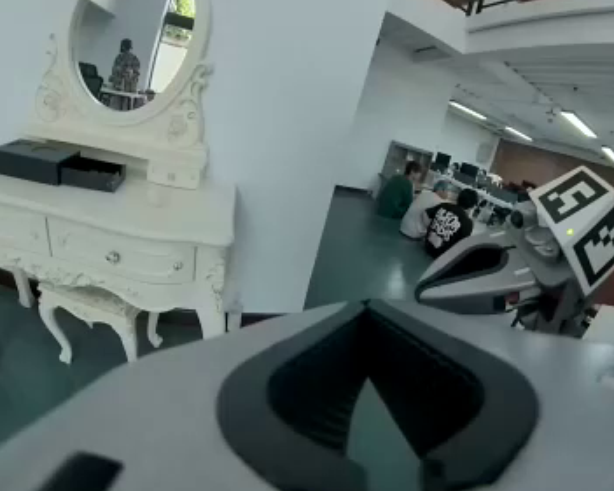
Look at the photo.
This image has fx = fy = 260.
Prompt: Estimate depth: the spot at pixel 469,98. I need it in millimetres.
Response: 3683 millimetres, roughly.

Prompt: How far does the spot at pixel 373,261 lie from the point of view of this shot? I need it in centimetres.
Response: Its depth is about 238.9 centimetres.

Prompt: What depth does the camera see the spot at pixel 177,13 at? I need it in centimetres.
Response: Looks like 68.5 centimetres.

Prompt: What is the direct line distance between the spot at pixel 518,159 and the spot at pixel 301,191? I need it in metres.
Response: About 5.580 metres, straight-line.

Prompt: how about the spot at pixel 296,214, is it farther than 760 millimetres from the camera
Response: Yes

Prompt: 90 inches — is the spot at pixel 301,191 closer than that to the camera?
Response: Yes

